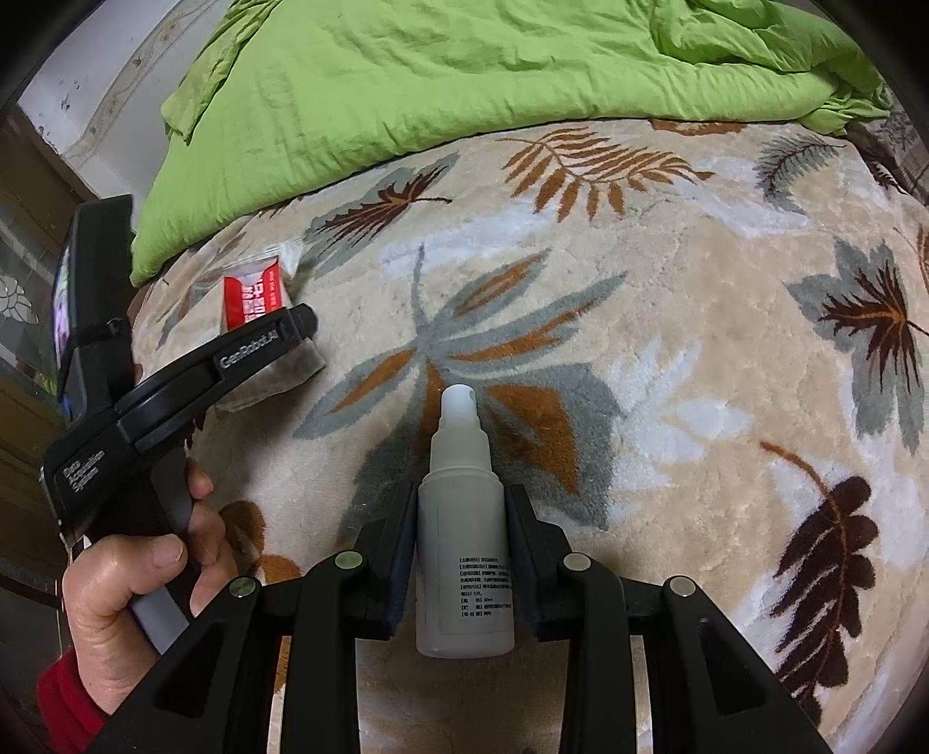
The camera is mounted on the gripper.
the rigid spray bottle aperture needed: 2.7 cm
depth to the rigid spray bottle: 10.1 cm
